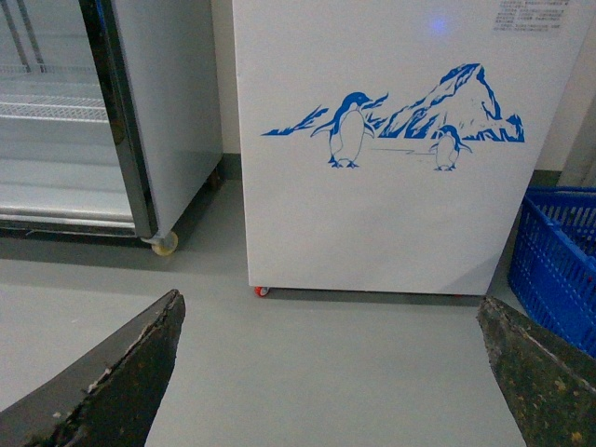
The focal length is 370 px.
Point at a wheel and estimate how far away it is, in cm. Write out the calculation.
Pixel: (166, 246)
Edge pixels: (155, 253), (177, 238)
Apparent size = √((177 - 155)² + (253 - 238)²) = 27 px
Real size ≈ 6.3 cm
Distance from the camera = focal length · real size / apparent size = 370 · 6.3 / 27 = 86.3 cm
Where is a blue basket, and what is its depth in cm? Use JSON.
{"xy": [553, 264], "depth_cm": 70.1}
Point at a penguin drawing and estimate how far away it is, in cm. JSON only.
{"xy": [348, 126], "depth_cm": 59.5}
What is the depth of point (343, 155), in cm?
61.8
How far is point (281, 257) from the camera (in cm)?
74.7
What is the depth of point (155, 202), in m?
0.770
